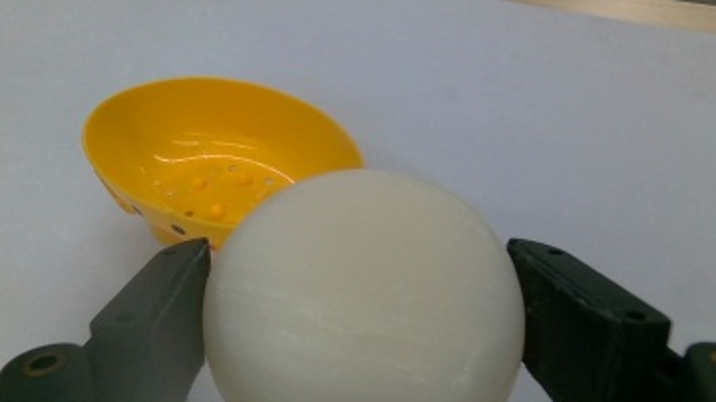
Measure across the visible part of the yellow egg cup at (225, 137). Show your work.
True size ~ 8.3 cm
Edge pixels: (115, 199), (294, 99)
Apparent size = sqrt((294 - 115)**2 + (199 - 99)**2) = 205 px
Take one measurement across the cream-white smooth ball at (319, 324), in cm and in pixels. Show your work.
True size ~ 5.6 cm
Edge pixels: (205, 324), (522, 324)
Apparent size = 522 - 205 = 317 px
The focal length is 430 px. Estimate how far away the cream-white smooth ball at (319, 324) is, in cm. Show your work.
Depth = focal length * true size / apparent size = 430 * 5.6 / 317 = 7.6 cm
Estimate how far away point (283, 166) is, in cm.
19.8
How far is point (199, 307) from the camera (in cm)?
8.5
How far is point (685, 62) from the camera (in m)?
0.264
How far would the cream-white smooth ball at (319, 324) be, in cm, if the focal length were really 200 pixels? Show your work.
Depth = focal length * true size / apparent size = 200 * 5.6 / 317 = 3.5 cm
